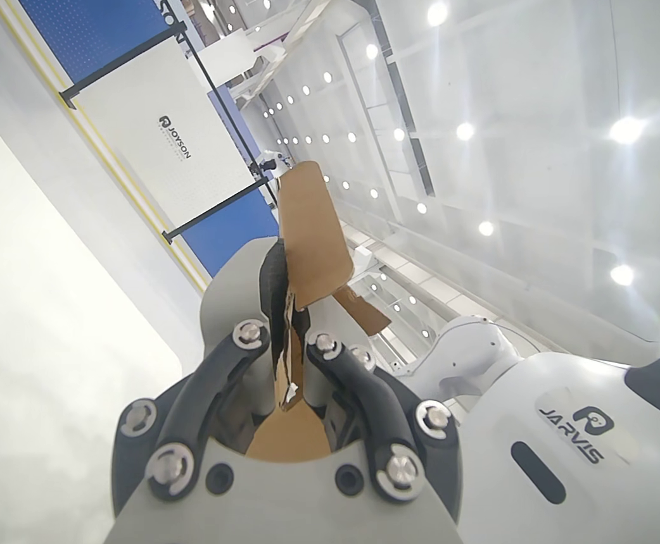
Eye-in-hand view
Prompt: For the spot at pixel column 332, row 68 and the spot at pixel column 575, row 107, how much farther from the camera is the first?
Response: 8.5 feet.

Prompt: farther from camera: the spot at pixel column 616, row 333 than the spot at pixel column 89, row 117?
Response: Yes.

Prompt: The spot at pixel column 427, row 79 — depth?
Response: 14.7 feet.

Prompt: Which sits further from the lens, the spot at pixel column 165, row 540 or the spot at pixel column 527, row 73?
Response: The spot at pixel column 527, row 73.

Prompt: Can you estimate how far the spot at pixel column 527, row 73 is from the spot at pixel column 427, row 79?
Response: 4.7 feet.

